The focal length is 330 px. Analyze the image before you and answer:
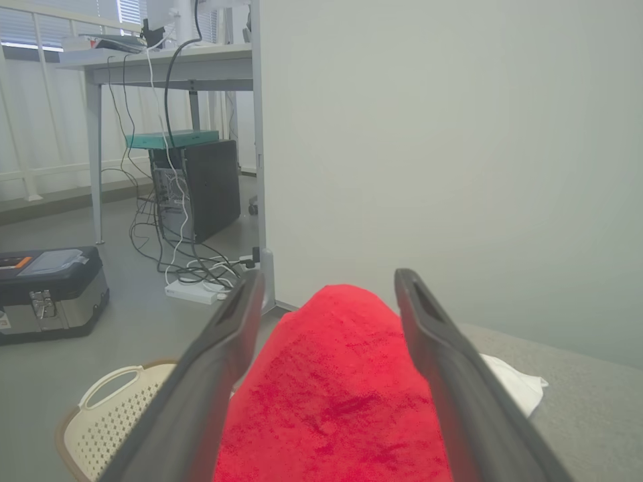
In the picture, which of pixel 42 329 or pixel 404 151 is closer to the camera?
pixel 404 151

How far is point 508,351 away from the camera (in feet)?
1.196

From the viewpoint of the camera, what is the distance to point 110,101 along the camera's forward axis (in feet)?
6.611

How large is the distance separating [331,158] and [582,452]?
25.43 inches

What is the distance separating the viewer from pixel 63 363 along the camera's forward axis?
837 millimetres

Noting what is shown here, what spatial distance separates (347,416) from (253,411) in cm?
5.9

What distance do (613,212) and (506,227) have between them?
0.163 meters

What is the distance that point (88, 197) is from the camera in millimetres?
2178

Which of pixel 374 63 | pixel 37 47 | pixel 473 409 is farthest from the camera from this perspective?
pixel 37 47

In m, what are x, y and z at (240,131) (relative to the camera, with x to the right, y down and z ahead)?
(-0.665, -0.895, 2.683)

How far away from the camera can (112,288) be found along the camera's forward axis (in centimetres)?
118.0

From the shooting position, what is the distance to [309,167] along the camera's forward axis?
78.9 centimetres

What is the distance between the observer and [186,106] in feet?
6.566

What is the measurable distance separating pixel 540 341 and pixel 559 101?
448 mm

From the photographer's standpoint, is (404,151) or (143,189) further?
(143,189)

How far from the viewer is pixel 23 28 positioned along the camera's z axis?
65.67 inches

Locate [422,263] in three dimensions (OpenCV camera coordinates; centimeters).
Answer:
(22.1, 4.9, 71.9)

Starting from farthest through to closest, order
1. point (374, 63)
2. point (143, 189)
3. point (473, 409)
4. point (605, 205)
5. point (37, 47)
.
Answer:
point (143, 189), point (37, 47), point (374, 63), point (605, 205), point (473, 409)

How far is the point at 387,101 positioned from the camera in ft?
2.117

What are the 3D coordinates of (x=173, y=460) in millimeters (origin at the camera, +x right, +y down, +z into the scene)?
(-24, 35, 54)

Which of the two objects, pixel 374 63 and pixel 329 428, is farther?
pixel 374 63

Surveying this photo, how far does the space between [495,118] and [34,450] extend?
105.1 centimetres

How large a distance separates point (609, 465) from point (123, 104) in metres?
2.552
